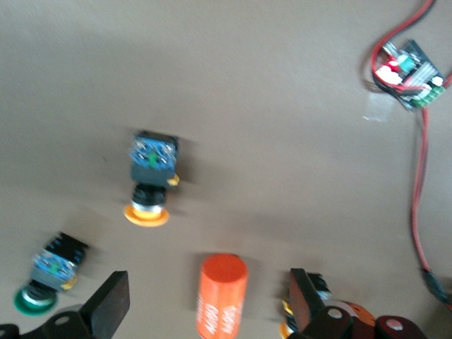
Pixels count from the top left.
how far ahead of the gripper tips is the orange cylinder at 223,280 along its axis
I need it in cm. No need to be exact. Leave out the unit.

9

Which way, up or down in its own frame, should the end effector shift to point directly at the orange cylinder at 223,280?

down

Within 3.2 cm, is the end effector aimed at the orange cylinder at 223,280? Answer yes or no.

no

